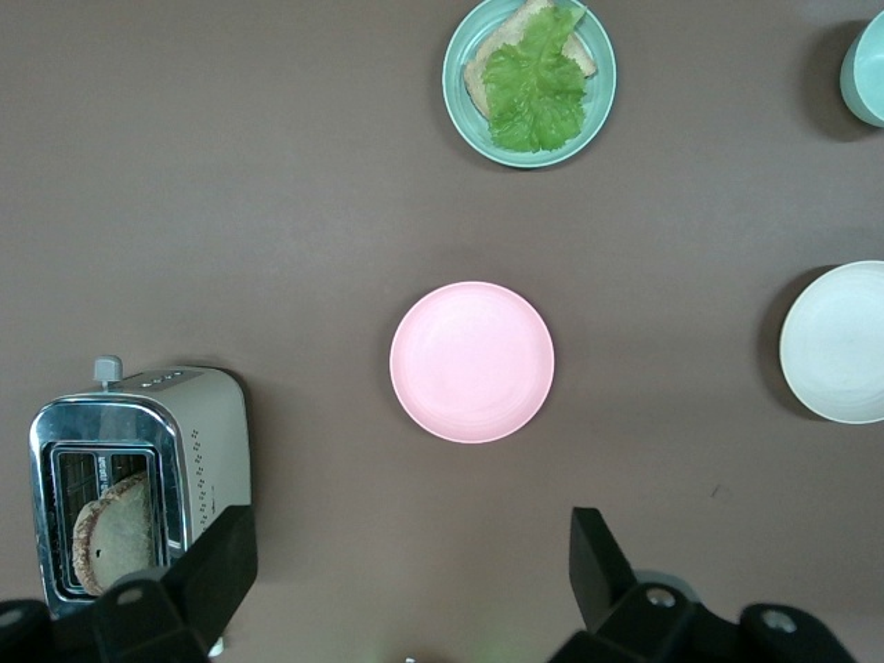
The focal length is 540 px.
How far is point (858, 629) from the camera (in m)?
0.700
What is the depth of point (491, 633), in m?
0.712
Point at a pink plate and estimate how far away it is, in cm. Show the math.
Position in the image: (471, 362)
Opposite edges: (390, 363), (554, 363)
Size in the image = 554 − 390 = 164 px
Actual size ≈ 19.9 cm
Distance from the camera = focal length × actual size ÷ size in the image = 540 × 19.9 ÷ 164 = 65.5 cm
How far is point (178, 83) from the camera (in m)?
0.638
